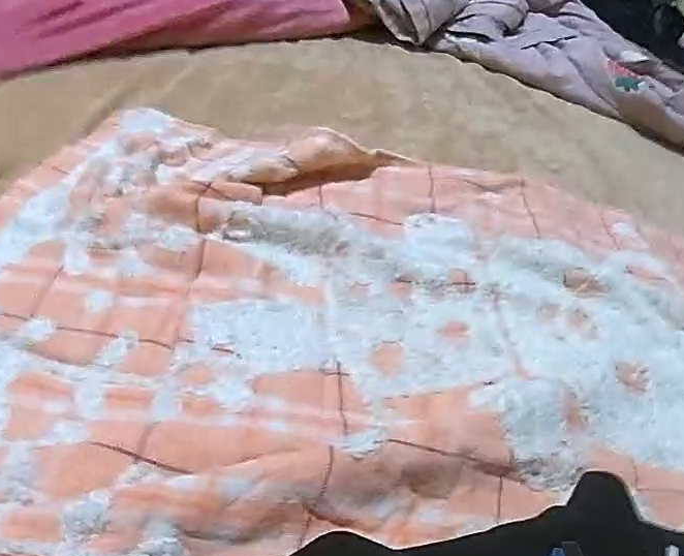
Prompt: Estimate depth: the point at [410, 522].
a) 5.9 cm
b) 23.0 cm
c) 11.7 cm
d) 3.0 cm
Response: b

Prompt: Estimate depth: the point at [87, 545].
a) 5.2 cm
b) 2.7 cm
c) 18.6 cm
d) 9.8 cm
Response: c

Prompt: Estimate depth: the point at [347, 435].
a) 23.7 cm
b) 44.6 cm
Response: a

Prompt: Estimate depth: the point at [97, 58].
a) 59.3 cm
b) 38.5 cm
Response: a

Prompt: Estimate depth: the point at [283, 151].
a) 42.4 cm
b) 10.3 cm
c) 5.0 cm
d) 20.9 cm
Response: a

